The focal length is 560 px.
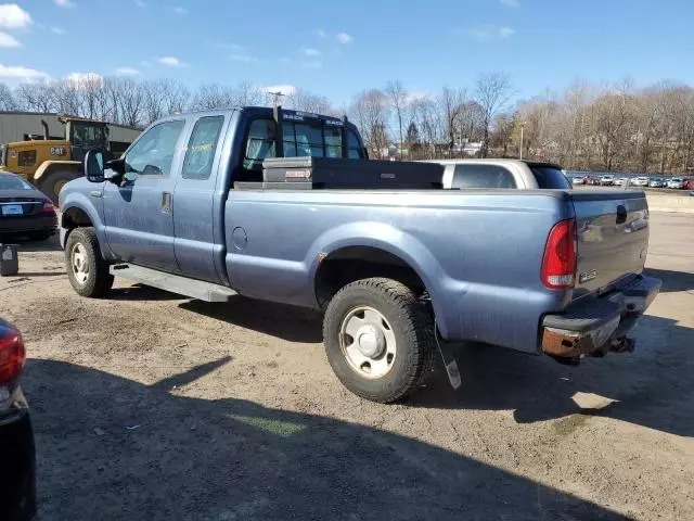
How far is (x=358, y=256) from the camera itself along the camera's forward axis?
13.8 ft

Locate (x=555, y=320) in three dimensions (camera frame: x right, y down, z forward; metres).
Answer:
(1.19, 0.34, 3.20)

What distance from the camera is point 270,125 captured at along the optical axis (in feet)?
18.0

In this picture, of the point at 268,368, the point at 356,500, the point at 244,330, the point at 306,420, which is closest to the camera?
the point at 356,500

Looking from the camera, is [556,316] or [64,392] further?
[64,392]

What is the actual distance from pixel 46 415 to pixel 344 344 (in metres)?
2.09

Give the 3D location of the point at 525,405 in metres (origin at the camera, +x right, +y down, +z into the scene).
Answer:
(1.33, 1.08, 4.21)

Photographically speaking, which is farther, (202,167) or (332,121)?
(332,121)

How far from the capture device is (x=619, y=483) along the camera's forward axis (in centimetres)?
315

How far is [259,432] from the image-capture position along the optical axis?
3623mm

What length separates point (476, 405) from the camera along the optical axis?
418 centimetres

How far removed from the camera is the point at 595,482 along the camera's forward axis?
3.15 metres

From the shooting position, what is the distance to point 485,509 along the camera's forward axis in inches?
114

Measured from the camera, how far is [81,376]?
14.6 feet

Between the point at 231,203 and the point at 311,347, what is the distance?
1.56 meters

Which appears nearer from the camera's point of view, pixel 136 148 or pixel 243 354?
pixel 243 354

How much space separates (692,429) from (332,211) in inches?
114

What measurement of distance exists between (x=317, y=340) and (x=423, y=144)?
64483 millimetres

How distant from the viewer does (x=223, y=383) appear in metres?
4.39

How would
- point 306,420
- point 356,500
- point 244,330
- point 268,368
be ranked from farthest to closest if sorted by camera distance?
point 244,330 > point 268,368 > point 306,420 > point 356,500

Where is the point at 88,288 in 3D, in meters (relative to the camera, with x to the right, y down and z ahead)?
(-3.14, 0.34, 6.84)

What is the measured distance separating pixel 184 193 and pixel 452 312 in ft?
9.51

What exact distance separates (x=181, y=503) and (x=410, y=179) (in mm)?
3721
